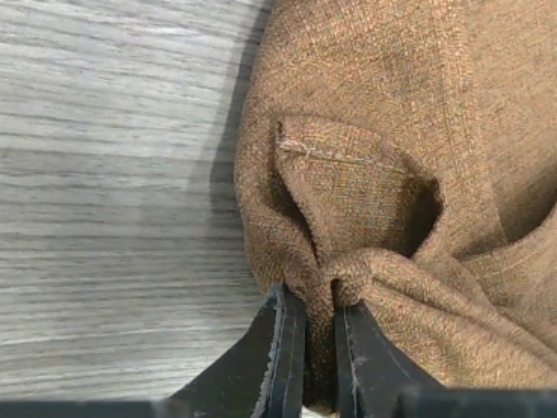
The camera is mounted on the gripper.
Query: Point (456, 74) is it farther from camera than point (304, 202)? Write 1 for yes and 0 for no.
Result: 1
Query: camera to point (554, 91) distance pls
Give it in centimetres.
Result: 21.6 cm
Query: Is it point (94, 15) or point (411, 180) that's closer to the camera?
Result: point (94, 15)
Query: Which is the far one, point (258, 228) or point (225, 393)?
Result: point (258, 228)
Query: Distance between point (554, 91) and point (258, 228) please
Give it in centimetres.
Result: 13.4 cm
